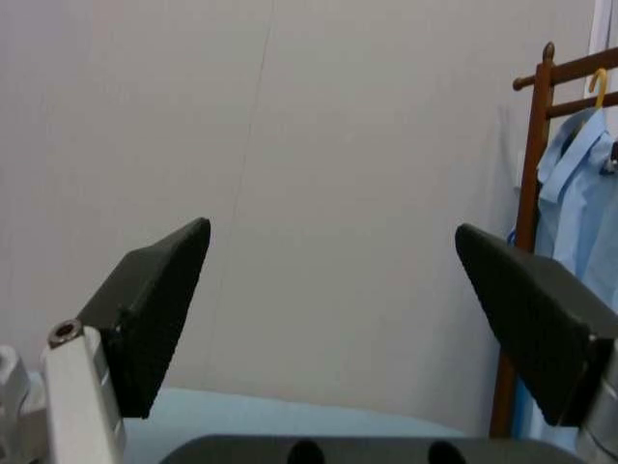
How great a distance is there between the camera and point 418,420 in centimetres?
79.7

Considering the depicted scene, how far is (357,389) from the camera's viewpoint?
0.73 metres

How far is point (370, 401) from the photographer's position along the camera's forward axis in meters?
0.75

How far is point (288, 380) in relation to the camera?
67.7cm

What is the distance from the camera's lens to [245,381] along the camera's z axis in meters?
0.65

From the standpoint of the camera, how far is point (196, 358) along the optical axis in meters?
0.61

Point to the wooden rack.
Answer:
[534,193]

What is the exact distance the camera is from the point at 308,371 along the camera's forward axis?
69.1cm

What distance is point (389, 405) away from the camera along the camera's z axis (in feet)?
2.51
